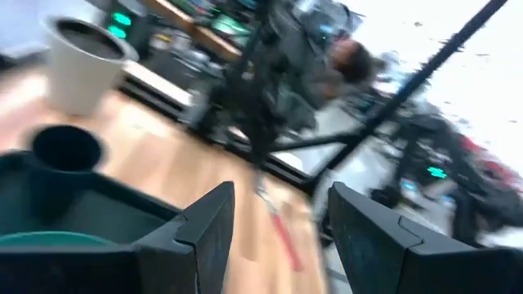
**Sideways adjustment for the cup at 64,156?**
0.267 m left to line up with the cup at 64,156.

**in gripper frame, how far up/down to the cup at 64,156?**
The TCP, moving up or down in the tool frame to center on the cup at 64,156, needs to go 0.068 m down.

